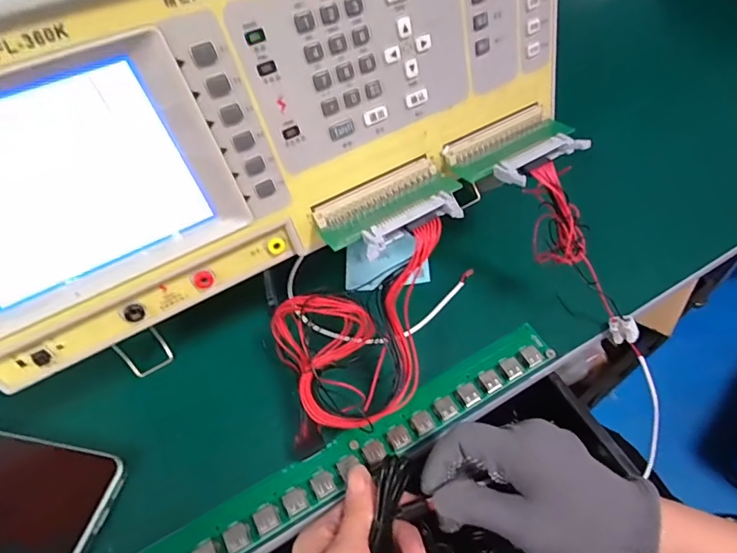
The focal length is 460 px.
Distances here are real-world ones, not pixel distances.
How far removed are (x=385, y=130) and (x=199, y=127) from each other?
112 mm

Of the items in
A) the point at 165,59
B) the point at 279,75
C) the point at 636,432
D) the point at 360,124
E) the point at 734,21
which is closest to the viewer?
the point at 165,59

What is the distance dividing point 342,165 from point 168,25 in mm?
113

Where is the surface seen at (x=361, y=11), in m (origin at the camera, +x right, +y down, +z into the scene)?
(-0.001, -0.146, 0.270)

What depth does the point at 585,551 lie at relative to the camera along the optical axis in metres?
0.231

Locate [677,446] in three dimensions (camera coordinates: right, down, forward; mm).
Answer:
(752, 412, 1011)

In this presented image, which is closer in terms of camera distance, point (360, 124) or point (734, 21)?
point (360, 124)

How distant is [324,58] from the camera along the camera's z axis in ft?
0.894

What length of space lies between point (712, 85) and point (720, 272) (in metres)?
0.896

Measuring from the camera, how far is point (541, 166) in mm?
314

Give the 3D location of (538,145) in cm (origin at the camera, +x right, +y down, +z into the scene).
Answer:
(12.5, -9.4, 32.9)

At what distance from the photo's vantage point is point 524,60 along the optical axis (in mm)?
332

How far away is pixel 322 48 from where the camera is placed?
27.0cm

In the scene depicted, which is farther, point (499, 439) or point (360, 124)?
point (360, 124)

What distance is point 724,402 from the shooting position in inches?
38.55

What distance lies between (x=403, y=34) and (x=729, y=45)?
618mm

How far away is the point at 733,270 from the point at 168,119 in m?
1.587

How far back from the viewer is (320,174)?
0.305 metres

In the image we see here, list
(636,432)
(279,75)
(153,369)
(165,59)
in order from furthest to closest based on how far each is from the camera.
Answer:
1. (636,432)
2. (153,369)
3. (279,75)
4. (165,59)

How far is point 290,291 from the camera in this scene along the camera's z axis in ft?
1.383

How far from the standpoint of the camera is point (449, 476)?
0.934 ft

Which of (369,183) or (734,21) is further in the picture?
(734,21)

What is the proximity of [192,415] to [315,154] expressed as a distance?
23.5 centimetres
